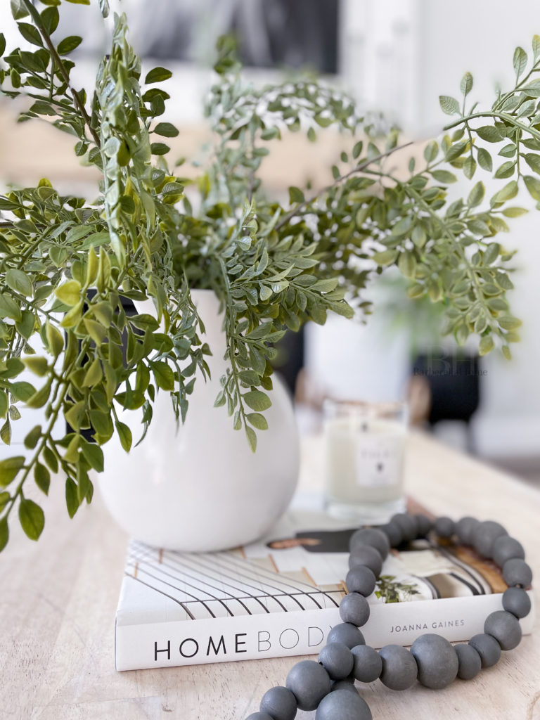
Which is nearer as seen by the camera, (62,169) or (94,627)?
(94,627)

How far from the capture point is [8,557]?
0.66 meters

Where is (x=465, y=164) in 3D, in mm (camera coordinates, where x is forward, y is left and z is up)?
(435, -143, 144)

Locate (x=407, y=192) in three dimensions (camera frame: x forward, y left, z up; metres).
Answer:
(0.49, -0.11, 0.14)

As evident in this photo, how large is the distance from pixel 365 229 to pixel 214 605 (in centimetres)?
35

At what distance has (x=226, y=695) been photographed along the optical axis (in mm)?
412

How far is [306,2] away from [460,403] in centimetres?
177

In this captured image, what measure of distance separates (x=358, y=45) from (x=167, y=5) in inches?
31.5

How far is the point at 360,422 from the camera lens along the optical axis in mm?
718

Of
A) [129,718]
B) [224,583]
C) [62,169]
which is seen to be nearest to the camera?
[129,718]

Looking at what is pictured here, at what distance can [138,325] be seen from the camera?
34cm

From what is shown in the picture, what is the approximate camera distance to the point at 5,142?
191 centimetres

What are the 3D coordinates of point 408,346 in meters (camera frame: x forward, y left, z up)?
(2.59, -0.60, 0.06)

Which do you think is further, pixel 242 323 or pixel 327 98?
pixel 327 98

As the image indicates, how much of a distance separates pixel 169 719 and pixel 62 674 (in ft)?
0.33

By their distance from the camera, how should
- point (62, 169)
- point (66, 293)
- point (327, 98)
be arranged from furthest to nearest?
point (62, 169)
point (327, 98)
point (66, 293)

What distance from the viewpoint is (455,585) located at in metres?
0.50

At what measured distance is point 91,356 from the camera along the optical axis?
13.2 inches

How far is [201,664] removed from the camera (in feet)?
1.47

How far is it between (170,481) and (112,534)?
0.89ft

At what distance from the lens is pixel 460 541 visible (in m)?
0.61

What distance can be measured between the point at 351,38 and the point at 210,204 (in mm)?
2284

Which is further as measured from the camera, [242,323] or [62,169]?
[62,169]
